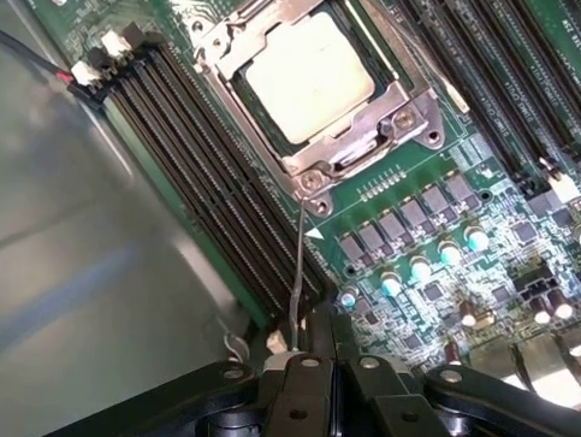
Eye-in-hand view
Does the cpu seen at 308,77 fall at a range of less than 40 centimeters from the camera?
yes

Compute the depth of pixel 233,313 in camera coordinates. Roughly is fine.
24 centimeters

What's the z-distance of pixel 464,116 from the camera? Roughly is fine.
18 centimeters

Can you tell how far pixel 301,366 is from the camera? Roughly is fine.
11 centimeters

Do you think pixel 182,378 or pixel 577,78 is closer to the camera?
pixel 182,378

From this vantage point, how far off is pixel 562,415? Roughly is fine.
9 centimeters

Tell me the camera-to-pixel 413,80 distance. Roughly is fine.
18 centimeters

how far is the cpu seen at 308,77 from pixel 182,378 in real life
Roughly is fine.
13 centimeters

